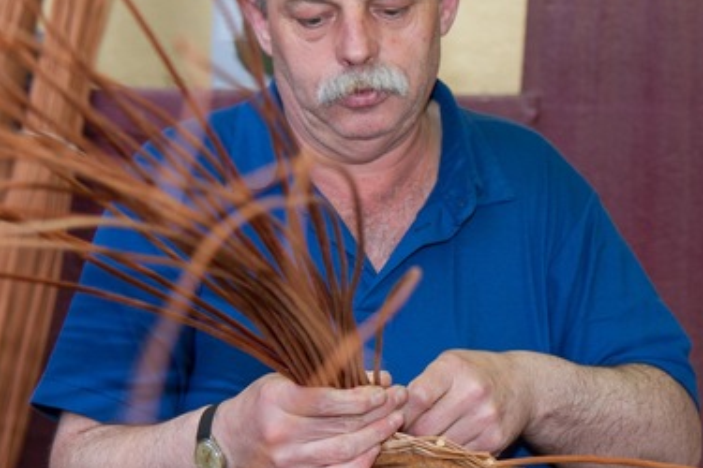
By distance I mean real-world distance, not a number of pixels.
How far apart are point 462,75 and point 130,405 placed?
5.27 feet

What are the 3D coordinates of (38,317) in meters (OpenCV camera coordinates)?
(-0.48, 0.13, 2.50)

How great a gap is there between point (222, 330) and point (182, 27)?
2121 mm

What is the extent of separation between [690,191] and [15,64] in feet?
3.44

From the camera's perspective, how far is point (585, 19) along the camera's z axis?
245 centimetres

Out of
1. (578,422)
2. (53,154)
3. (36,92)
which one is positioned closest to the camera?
(53,154)

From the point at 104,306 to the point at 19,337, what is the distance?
3.40 feet

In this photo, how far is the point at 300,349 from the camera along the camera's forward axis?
1.14 meters

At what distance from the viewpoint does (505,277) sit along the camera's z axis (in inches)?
62.6

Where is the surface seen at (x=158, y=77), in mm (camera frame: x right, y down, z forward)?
(-386, -313, 3240)

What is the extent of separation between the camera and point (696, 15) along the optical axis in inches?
95.6

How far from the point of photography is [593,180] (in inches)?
97.2

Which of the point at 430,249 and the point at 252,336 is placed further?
the point at 430,249

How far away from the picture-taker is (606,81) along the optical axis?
2.46 metres

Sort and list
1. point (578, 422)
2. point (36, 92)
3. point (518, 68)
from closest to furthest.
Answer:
point (578, 422)
point (36, 92)
point (518, 68)

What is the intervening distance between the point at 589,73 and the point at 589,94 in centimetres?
3

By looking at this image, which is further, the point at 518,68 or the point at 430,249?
the point at 518,68

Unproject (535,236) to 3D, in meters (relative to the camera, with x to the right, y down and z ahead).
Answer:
(0.18, 0.00, 1.63)

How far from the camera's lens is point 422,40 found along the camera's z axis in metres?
1.51

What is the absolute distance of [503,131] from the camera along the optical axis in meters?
1.74

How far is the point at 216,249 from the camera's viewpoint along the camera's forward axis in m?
1.04

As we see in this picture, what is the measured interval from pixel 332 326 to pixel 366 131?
393 millimetres

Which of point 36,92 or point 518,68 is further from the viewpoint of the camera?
point 518,68
